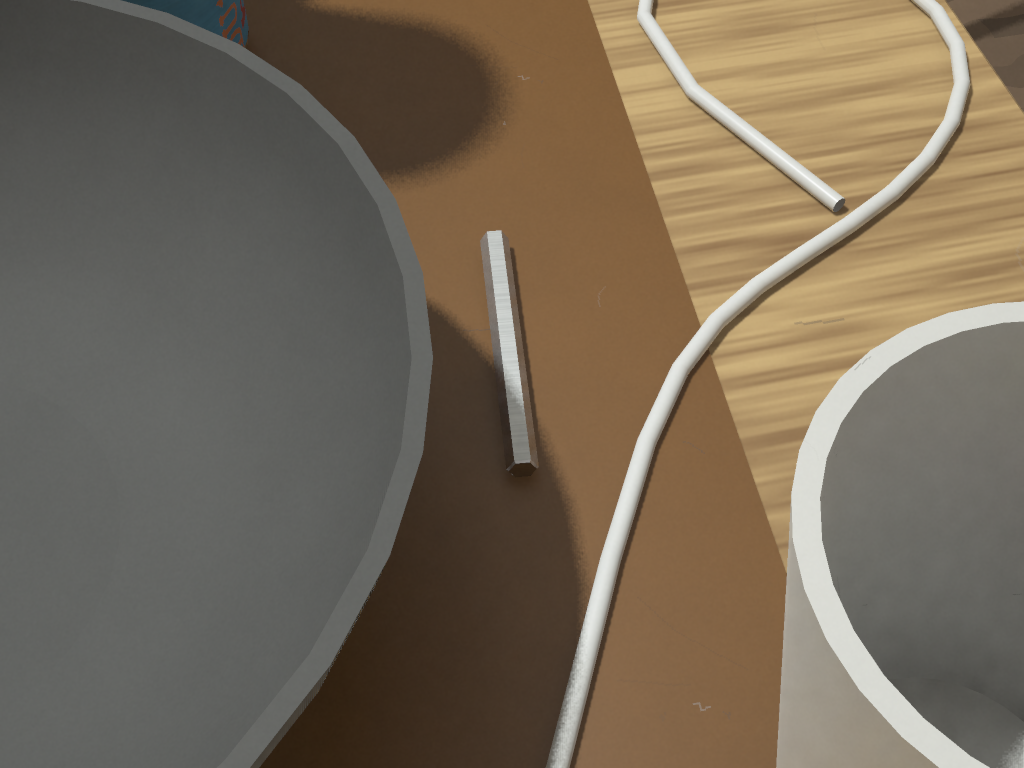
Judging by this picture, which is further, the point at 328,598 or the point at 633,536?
the point at 633,536

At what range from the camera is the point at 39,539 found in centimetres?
22.4

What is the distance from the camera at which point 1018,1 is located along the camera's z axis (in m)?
1.769

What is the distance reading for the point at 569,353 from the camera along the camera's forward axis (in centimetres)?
25.2

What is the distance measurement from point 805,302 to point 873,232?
0.082 ft

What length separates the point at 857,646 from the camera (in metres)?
0.129

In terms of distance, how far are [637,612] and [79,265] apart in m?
0.123

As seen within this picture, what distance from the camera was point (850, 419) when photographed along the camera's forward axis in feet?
0.488

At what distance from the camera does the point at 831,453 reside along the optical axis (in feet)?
0.477

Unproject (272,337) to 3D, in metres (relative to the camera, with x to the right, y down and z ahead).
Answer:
(-0.041, -0.008, 0.230)

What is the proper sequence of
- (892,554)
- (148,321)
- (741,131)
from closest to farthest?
(892,554) < (148,321) < (741,131)

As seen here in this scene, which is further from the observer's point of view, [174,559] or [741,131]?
[741,131]

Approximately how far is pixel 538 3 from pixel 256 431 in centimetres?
14.4

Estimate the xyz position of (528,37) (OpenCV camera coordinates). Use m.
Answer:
(0.004, -0.081, 0.311)

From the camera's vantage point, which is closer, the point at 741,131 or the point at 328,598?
the point at 328,598

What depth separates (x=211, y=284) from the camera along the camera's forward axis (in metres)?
0.240

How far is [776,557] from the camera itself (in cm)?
22.5

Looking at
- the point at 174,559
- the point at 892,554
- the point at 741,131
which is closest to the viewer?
the point at 892,554

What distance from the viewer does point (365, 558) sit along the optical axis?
167 millimetres

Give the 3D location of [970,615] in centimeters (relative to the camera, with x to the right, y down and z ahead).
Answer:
(6.7, 3.4, 19.5)

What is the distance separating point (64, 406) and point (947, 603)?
15.4 cm

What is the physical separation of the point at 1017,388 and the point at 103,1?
0.552 ft

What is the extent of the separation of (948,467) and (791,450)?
68 mm
